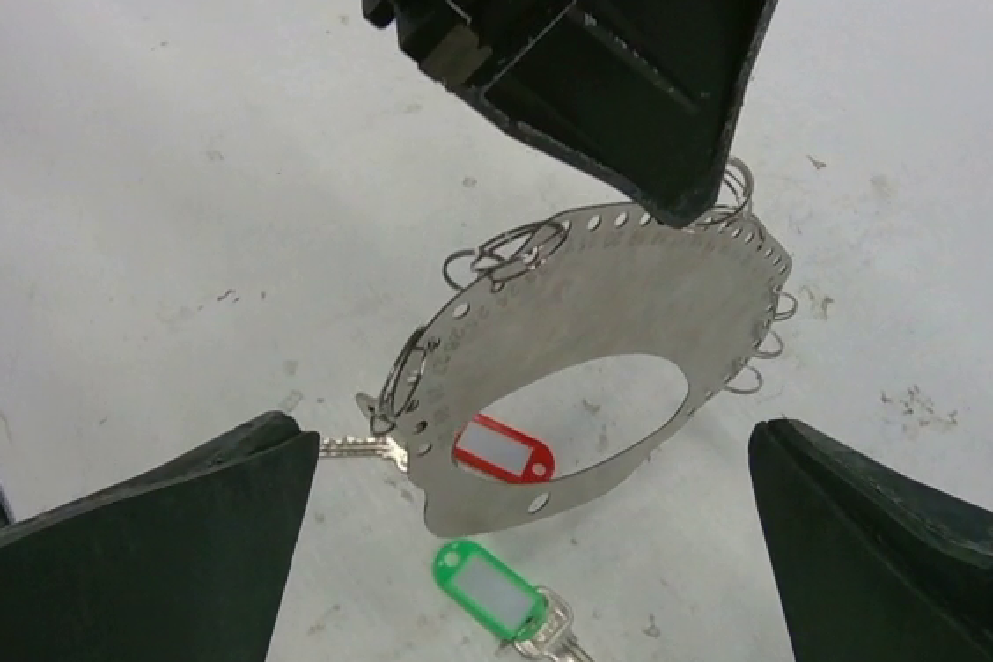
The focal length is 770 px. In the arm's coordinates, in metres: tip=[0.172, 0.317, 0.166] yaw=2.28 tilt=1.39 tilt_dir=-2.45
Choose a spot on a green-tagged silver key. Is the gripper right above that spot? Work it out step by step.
Green-tagged silver key: pixel (520, 610)
Spot straight below the gripper: (481, 596)
Offset right in the picture: about 0.015 m
Offset up in the picture: about -0.004 m
Picture right, in the arm's axes = (cos(yaw), sin(yaw)) = (cos(2.28), sin(2.28)) = (-0.651, 0.759)
Picture up, in the arm's axes = (-sin(yaw), cos(yaw)) = (-0.759, -0.651)
Move = offset right * picture right + offset up * picture up = 0.015 * (-0.651, 0.759) + (-0.004) * (-0.759, -0.651) = (-0.007, 0.014) m
New position = tip + move = (0.172, 0.317) + (-0.007, 0.014) = (0.165, 0.331) m
Distance to move = sqrt((-0.007)^2 + 0.014^2) = 0.016 m
Lined up (within 0.02 m)? 0.016 < 0.02, so yes
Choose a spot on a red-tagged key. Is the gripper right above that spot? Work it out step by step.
Red-tagged key: pixel (500, 451)
Spot straight below the gripper: (481, 596)
Offset right in the picture: about 0.005 m
Offset up in the picture: about 0.060 m
Picture right, in the arm's axes = (cos(yaw), sin(yaw)) = (cos(2.28), sin(2.28)) = (-0.651, 0.759)
Picture up, in the arm's axes = (-sin(yaw), cos(yaw)) = (-0.759, -0.651)
Move = offset right * picture right + offset up * picture up = 0.005 * (-0.651, 0.759) + 0.060 * (-0.759, -0.651) = (-0.049, -0.035) m
New position = tip + move = (0.172, 0.317) + (-0.049, -0.035) = (0.123, 0.282) m
Distance to move = sqrt((-0.049)^2 + (-0.035)^2) = 0.060 m
Lined up (within 0.02 m)? 0.060 >= 0.02, so no
